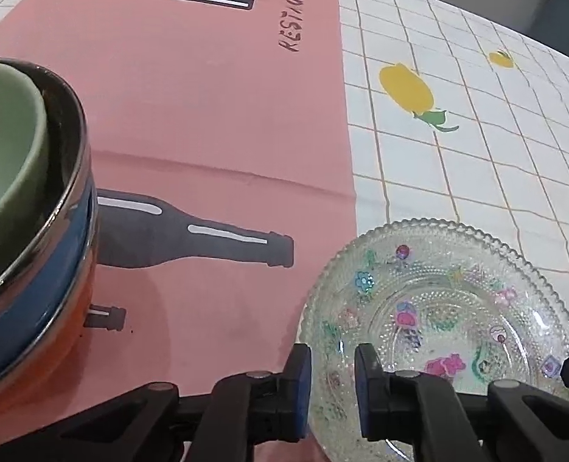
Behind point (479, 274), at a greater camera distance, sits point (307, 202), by 37 millimetres.
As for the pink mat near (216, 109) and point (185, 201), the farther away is the pink mat near (216, 109).
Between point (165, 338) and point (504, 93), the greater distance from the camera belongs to point (504, 93).
